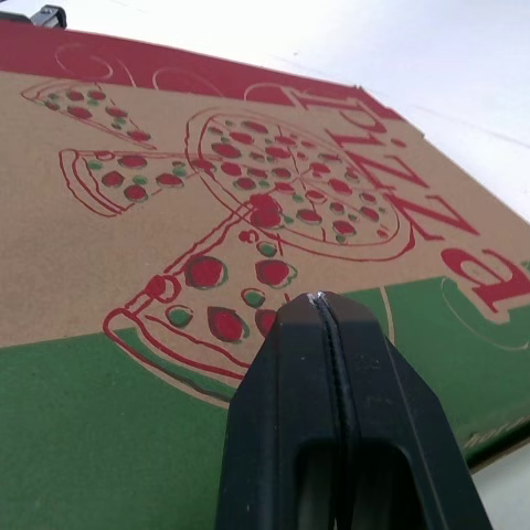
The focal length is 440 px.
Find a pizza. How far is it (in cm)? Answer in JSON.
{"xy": [109, 181], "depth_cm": 13.1}
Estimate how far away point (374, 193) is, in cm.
17.7
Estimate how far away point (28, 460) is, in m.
0.07
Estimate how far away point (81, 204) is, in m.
0.12
